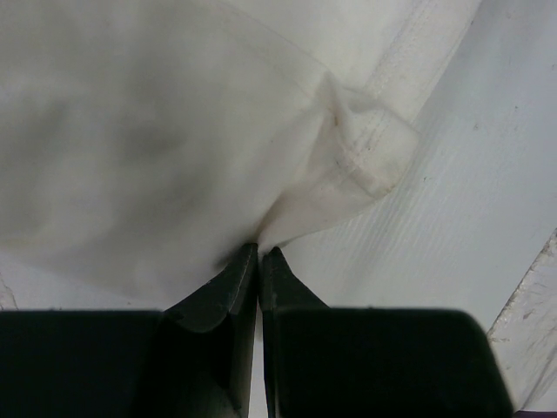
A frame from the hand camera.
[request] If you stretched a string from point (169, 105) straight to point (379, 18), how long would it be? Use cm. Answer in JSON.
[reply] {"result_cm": 8.8}
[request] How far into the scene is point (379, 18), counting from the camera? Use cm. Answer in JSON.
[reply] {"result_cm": 13.2}
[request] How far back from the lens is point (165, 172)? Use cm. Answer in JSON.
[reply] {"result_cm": 12.9}
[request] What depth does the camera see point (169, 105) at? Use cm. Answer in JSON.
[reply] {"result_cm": 12.0}
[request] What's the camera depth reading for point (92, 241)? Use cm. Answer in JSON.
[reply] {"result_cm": 13.3}
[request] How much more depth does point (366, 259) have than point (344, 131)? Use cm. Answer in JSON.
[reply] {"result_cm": 3.7}
